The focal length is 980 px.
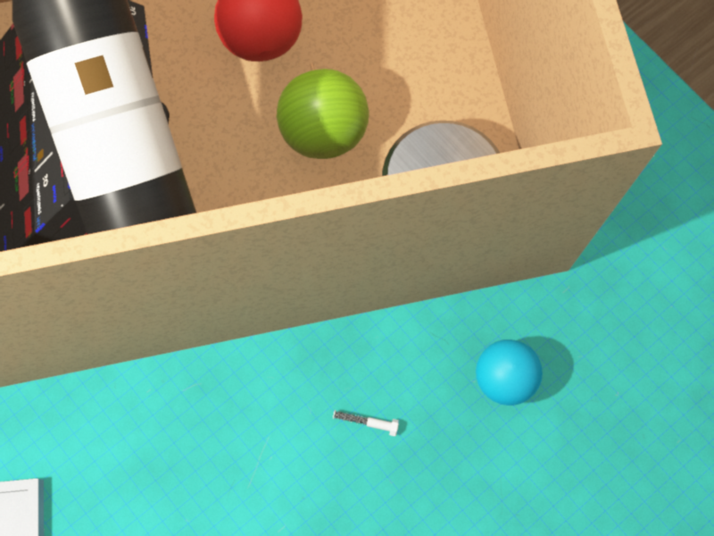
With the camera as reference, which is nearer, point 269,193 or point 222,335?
point 222,335

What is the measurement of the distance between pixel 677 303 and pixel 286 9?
33.6 cm

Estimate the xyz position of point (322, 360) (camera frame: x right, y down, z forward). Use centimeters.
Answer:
(-2.3, 6.2, 66.4)

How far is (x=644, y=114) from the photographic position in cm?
47.3

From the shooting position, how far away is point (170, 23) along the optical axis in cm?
73.1

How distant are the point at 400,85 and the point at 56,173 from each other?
0.269 meters

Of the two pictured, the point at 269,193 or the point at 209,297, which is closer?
the point at 209,297

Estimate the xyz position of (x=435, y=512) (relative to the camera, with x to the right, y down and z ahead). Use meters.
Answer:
(0.051, 0.158, 0.636)

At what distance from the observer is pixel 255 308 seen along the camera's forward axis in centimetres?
60.2

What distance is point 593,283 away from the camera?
0.678 meters

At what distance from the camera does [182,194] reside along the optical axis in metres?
0.529

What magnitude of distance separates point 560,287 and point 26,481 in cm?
37.6

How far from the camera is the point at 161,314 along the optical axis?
0.571 m

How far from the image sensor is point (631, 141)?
470 mm

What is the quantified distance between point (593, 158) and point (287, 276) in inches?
7.13

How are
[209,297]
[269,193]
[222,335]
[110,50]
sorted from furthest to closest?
[269,193]
[222,335]
[209,297]
[110,50]

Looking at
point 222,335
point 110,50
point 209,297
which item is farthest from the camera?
point 222,335

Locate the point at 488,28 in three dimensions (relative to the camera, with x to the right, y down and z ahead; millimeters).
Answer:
(96, -176, 720)

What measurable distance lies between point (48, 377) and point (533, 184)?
361mm

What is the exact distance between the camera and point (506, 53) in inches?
26.89

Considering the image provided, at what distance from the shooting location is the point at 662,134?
709mm

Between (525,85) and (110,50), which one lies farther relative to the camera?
(525,85)

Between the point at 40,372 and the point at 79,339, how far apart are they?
7.3cm
